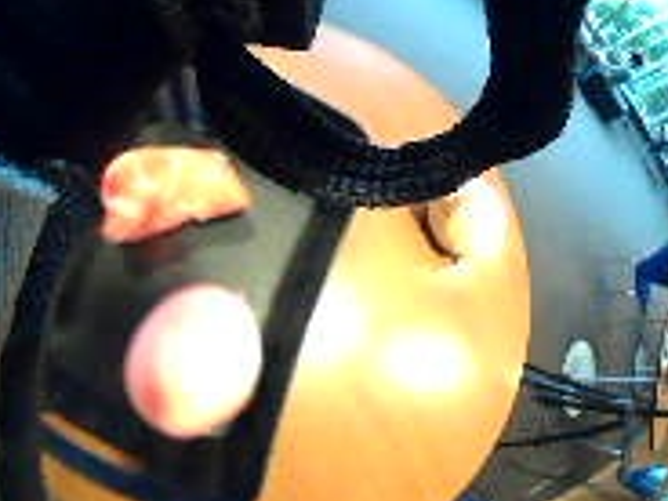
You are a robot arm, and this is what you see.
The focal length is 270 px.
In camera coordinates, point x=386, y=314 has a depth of 36 centimetres.
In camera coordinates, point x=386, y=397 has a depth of 33 centimetres.
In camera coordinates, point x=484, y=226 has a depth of 37 centimetres.
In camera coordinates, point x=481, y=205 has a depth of 37 centimetres.
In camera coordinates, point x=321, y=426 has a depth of 30 centimetres.
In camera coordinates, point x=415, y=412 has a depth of 34 centimetres.
